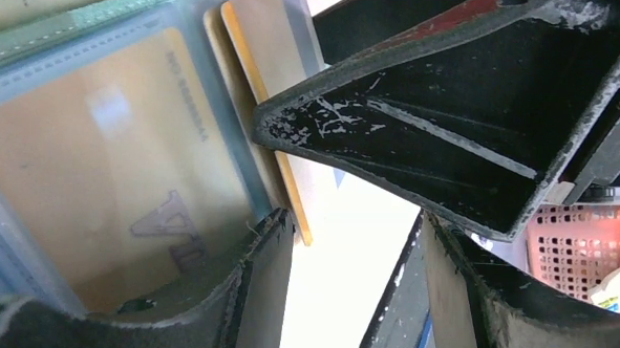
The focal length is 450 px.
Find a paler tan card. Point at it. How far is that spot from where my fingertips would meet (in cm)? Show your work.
Where the fingertips would meet: at (356, 219), depth ≈ 14.9 cm
Paler tan card: at (100, 152), depth ≈ 10.6 cm
Forward = object depth − fingertip depth = 10.6 − 14.9 = -4.3 cm
Right of the fingertips ≈ -6.0 cm
Down from the fingertips ≈ -2.1 cm
Total distance = √(forward² + right² + down²) = √((-4.3)² + (-6.0)² + (-2.1)²) = 7.7 cm
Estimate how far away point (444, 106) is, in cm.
12.1
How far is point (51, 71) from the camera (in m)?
0.10
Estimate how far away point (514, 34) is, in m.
0.11
